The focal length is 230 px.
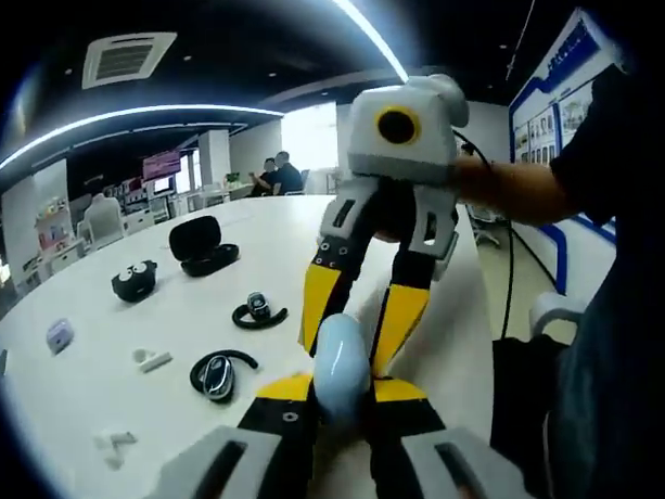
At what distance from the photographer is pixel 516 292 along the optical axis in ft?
4.368

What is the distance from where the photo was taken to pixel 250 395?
0.353 feet

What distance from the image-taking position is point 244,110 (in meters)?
4.115

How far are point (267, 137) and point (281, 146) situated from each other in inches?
22.26

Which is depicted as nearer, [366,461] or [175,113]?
[366,461]

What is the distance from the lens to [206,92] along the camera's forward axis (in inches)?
114.59

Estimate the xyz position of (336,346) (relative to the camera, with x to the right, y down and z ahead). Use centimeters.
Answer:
(0.2, 3.9, 8.6)

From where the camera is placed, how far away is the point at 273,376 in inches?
4.82

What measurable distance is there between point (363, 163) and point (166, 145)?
7.145 metres

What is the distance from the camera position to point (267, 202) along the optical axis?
0.910m

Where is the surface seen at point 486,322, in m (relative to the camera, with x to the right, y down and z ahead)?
(0.128, 0.058, 0.151)

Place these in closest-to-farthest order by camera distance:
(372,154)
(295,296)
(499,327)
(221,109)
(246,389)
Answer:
(246,389) < (372,154) < (295,296) < (499,327) < (221,109)

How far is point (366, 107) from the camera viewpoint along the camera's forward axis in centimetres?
12.0

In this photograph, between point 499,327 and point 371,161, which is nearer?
point 371,161

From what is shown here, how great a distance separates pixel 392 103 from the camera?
0.367 feet

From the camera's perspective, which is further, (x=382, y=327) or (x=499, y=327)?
(x=499, y=327)

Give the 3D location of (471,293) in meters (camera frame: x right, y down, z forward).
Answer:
(0.138, 0.041, 0.194)

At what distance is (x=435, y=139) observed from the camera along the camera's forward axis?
119mm

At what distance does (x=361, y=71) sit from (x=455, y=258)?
423.0 cm

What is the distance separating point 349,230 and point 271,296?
117 millimetres

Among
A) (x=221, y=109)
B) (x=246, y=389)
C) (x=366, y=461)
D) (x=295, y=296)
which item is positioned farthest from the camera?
(x=221, y=109)

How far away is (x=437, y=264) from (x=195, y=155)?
715.8 centimetres

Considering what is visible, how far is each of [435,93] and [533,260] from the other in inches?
109.88
